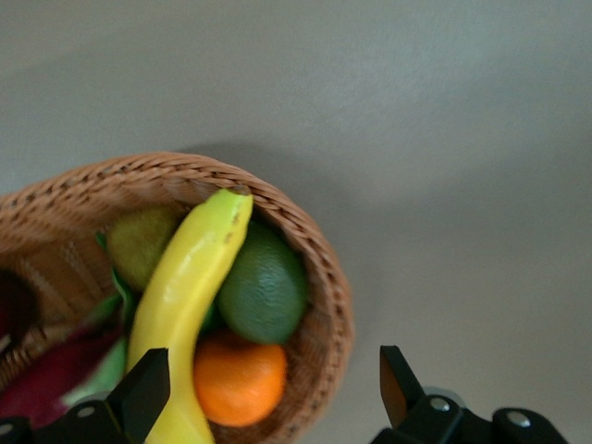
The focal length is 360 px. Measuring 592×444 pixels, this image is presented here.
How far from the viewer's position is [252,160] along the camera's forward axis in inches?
11.33

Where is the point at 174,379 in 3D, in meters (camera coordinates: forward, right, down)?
(0.223, -0.078, 0.098)

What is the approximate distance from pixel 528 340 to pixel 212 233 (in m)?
0.312

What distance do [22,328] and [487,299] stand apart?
392 millimetres

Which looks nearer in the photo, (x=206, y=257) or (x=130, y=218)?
(x=206, y=257)

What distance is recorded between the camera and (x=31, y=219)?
0.238m

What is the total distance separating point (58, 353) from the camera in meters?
0.243

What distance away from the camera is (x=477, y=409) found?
345 millimetres

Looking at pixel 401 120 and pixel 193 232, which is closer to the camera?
pixel 193 232

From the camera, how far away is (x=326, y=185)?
295mm

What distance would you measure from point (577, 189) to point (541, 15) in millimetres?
146

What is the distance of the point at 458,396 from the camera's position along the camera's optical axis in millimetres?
336

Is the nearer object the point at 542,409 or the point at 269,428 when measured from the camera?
the point at 269,428

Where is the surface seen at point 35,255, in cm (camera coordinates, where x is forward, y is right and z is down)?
(27.7, -20.5, 2.5)

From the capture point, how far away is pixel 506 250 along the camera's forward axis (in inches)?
12.41

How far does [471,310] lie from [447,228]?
0.083 meters

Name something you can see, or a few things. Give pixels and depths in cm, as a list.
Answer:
- banana [186,297]: 21.9 cm

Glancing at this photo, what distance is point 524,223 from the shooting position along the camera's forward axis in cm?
31.1
